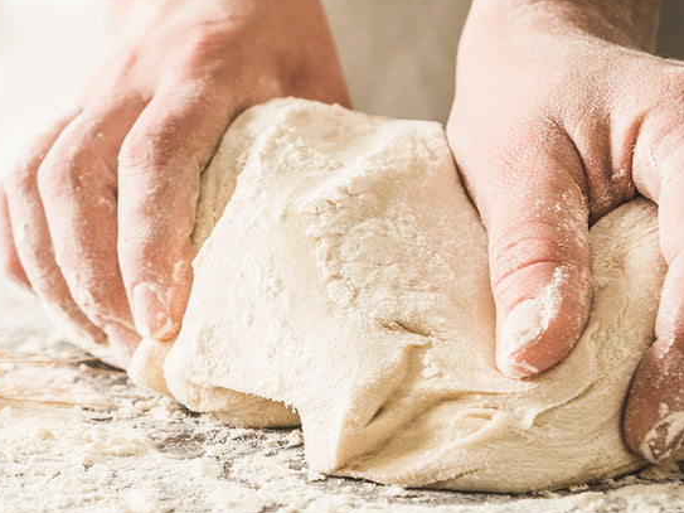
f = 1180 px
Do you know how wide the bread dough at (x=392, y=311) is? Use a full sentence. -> The breadth of the bread dough at (x=392, y=311) is about 18.8 centimeters.
